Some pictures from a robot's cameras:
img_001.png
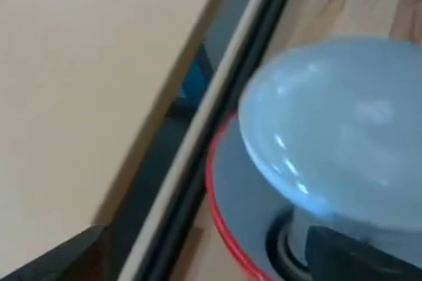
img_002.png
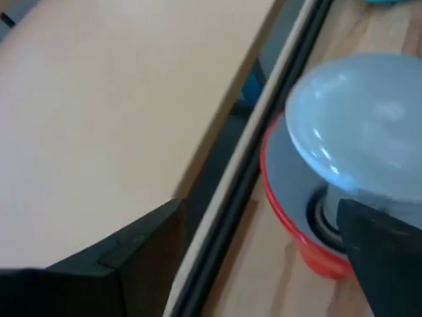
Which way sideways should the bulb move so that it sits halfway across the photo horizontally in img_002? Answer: Left
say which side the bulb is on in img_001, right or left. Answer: Right
